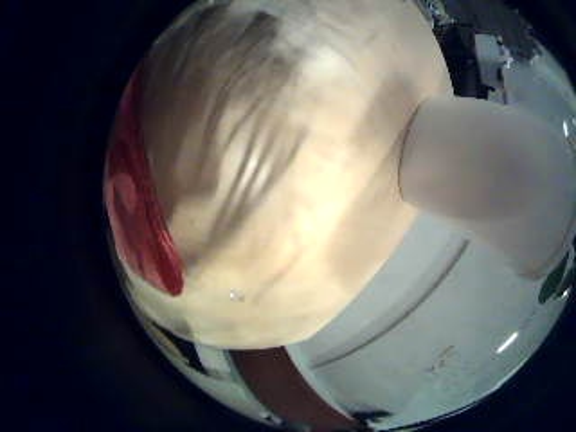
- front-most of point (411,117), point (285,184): point (285,184)
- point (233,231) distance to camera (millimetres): 72
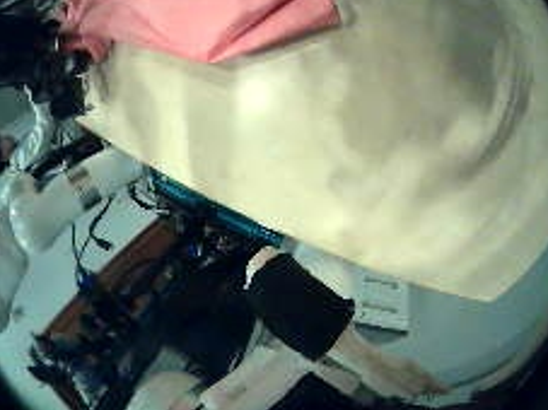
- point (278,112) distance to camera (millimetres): 136
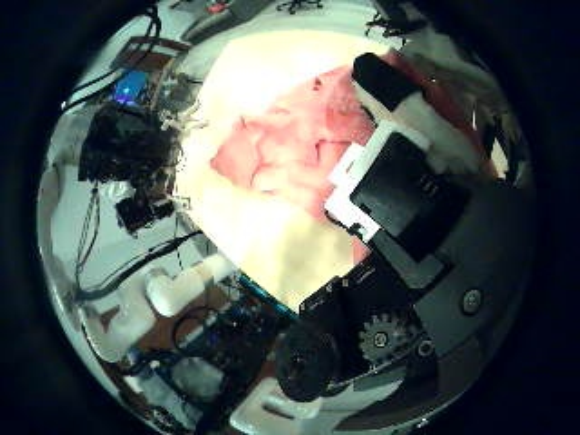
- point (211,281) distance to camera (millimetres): 371
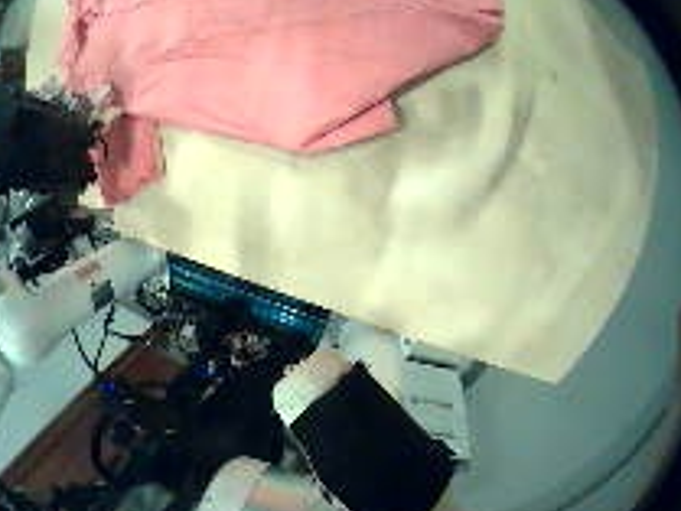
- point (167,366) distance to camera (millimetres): 1221
